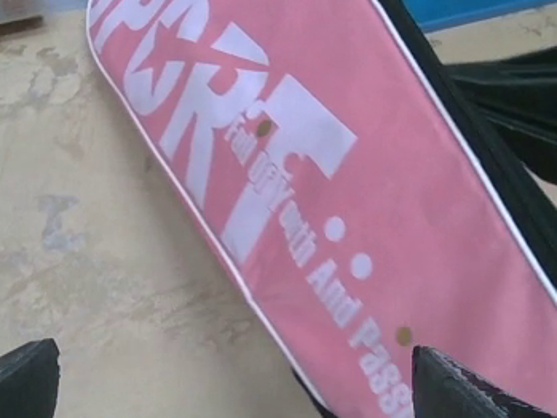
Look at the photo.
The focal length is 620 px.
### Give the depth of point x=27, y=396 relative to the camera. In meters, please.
0.126

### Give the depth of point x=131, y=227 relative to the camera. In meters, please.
0.481

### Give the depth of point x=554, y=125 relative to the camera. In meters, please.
0.283

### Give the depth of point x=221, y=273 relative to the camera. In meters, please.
0.461

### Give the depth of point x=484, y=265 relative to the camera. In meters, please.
0.231

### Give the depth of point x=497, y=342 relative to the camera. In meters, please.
0.221

